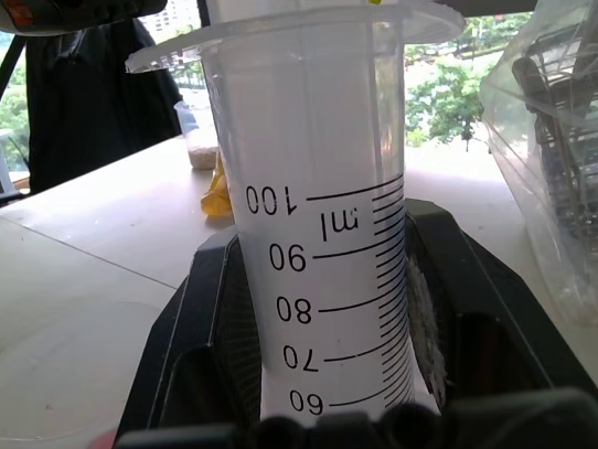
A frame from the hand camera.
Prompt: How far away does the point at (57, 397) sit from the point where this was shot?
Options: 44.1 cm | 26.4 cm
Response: 26.4 cm

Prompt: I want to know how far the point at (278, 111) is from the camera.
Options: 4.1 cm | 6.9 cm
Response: 6.9 cm

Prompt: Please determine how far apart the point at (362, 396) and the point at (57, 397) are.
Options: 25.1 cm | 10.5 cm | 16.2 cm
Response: 25.1 cm

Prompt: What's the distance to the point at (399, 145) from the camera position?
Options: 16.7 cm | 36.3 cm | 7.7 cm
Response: 7.7 cm

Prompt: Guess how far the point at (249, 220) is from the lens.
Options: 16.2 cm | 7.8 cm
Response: 7.8 cm

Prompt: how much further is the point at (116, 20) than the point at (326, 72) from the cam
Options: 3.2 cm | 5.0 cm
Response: 5.0 cm

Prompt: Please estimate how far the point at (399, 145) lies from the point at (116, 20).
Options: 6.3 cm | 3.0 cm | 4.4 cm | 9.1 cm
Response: 9.1 cm

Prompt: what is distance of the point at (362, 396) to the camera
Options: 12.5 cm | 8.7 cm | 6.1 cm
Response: 8.7 cm

